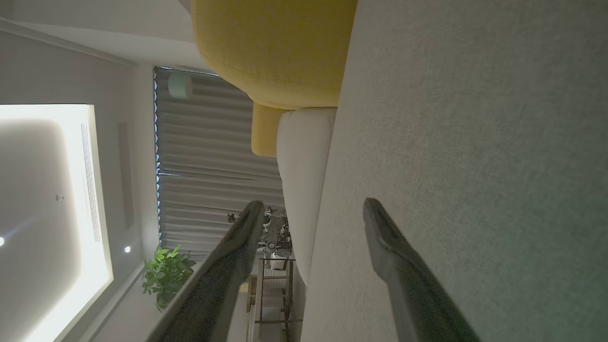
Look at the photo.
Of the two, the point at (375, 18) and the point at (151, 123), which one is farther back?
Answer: the point at (151, 123)
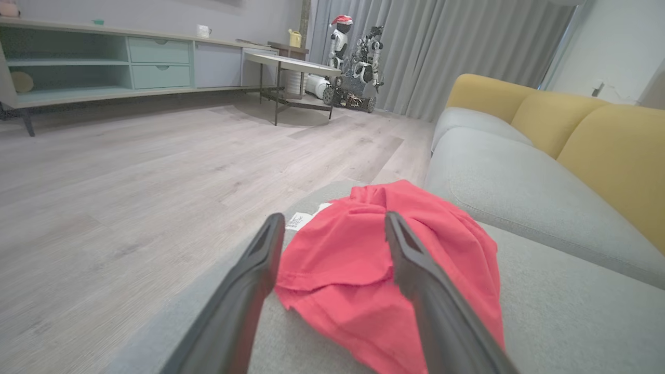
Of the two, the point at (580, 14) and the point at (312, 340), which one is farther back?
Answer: the point at (580, 14)
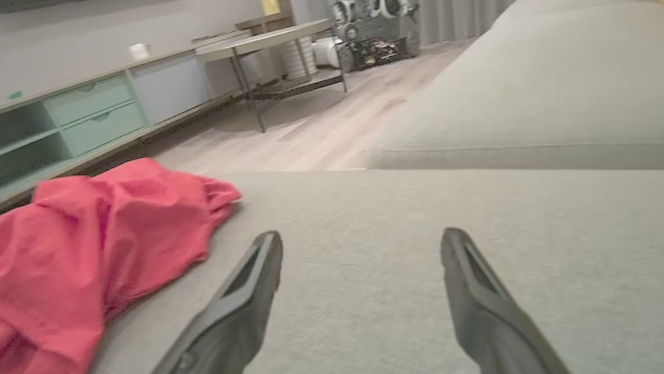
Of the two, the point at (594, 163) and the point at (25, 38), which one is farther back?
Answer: the point at (25, 38)
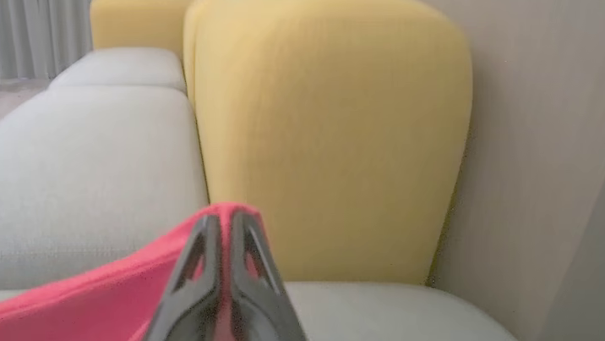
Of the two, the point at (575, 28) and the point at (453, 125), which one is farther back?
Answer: the point at (453, 125)
